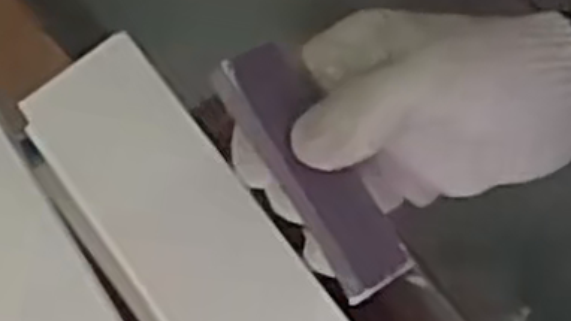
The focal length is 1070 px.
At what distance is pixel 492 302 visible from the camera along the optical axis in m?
1.149

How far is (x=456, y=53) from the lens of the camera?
382 mm

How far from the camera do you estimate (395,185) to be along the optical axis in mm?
443

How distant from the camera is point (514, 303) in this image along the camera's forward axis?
1.148m

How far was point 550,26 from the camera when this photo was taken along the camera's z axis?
16.17 inches

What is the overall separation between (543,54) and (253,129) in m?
0.113

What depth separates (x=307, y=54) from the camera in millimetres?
405

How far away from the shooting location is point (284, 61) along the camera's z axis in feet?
1.307

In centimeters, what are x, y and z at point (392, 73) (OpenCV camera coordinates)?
(3.8, -3.1, 38.1)

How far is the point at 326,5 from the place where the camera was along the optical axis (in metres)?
1.658

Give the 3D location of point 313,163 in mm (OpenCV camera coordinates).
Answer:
(10, 1, 376)

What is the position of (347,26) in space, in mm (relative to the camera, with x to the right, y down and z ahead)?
(24, -52, 411)

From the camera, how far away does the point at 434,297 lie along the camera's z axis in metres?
0.486
